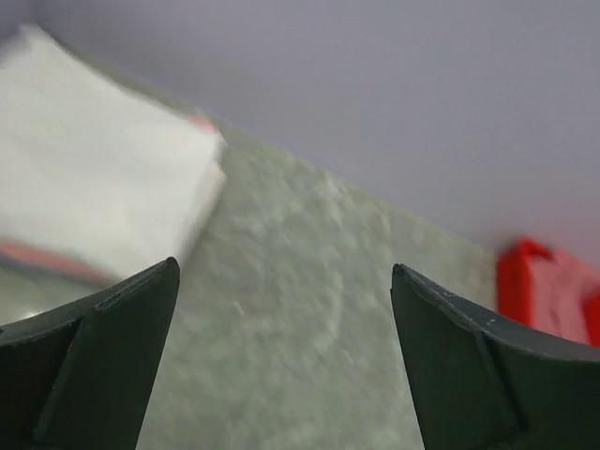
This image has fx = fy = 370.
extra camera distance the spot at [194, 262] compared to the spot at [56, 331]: 16 inches
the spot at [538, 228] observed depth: 26 inches
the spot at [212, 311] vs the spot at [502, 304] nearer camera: The spot at [212, 311]
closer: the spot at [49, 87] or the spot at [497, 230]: The spot at [49, 87]
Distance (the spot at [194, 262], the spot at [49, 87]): 10 inches
